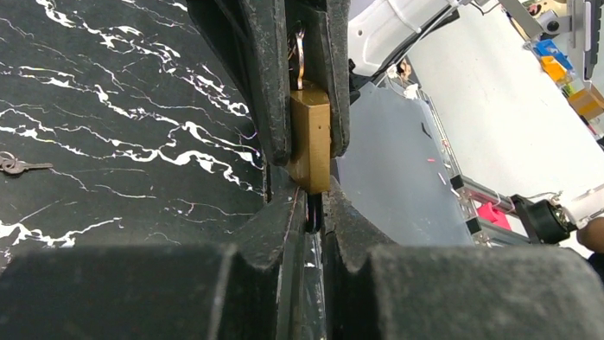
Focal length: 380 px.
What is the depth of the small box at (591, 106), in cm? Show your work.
True size ≈ 17.4 cm
Edges: (582, 90), (597, 116)
Size in pixels = sqrt((597 - 582)^2 + (116 - 90)^2) = 30 px
Distance = focal length * true size / size in pixels = 380 * 17.4 / 30 = 220.4 cm
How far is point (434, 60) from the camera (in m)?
3.08
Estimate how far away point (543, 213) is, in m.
0.95
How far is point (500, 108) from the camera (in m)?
2.52
